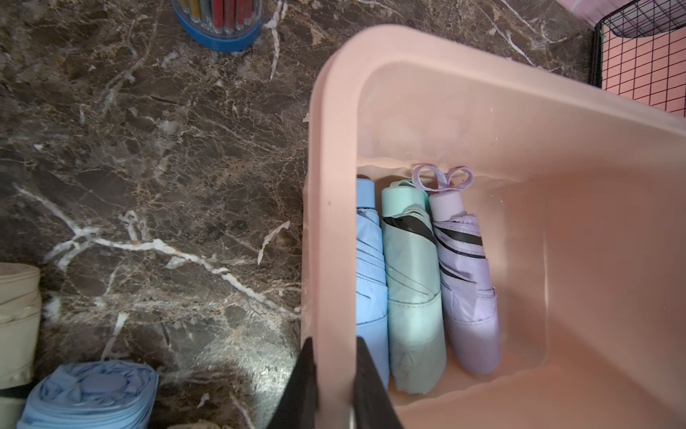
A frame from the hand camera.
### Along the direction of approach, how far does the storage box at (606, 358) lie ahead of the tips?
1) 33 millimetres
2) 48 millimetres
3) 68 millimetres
3

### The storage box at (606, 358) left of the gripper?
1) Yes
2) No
2

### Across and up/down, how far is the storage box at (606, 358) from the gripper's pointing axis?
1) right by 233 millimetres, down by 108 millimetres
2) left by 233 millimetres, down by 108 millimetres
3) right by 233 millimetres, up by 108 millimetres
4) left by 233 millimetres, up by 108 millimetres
1

